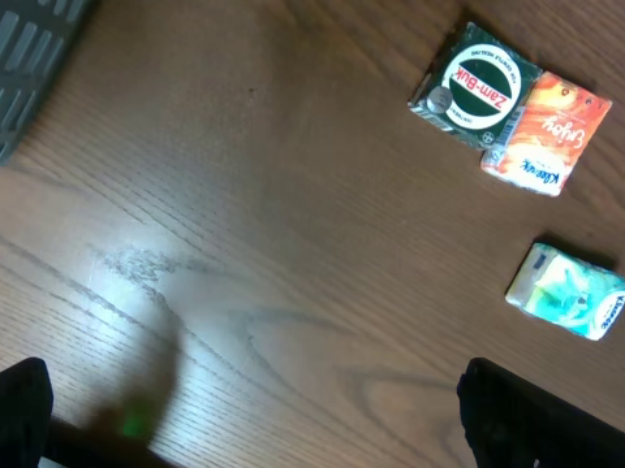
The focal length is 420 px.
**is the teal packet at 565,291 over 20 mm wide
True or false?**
True

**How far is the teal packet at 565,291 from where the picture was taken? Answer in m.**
The teal packet at 565,291 sits about 0.318 m away.

